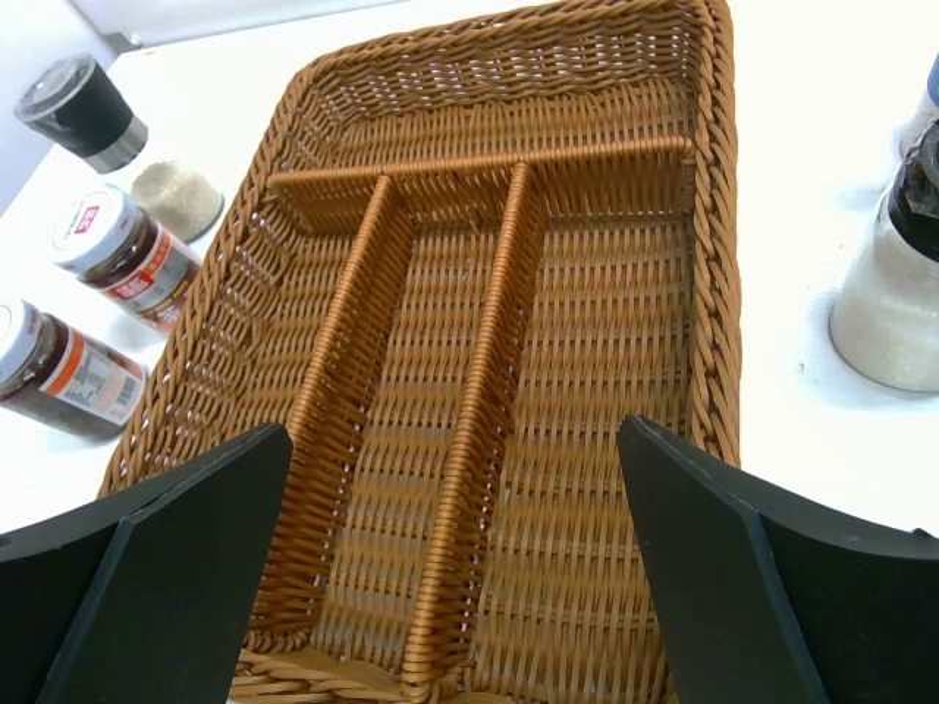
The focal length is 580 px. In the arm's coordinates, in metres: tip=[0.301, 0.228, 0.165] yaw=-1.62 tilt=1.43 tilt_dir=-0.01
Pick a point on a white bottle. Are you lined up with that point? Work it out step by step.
White bottle: at (889, 294)
Where the gripper would land, going straight down: (558, 548)
Offset right in the image ≈ 0.144 m
Offset up in the image ≈ 0.069 m
Image right, in the arm's axes = (cos(yaw), sin(yaw)) = (cos(-1.62), sin(-1.62)) = (-0.049, -0.999)
Image up, in the arm's axes = (-sin(yaw), cos(yaw)) = (0.999, -0.049)
Move = offset right × image right + offset up × image up = 0.144 × (-0.049, -0.999) + 0.069 × (0.999, -0.049) = (0.062, -0.147) m
Target = tip + move = (0.301, 0.228) + (0.062, -0.147) = (0.363, 0.081) m
Length of the move = √(0.062² + (-0.147)²) = 0.160 m
Lined up (within 0.02 m)? 0.160 ≥ 0.02, so no
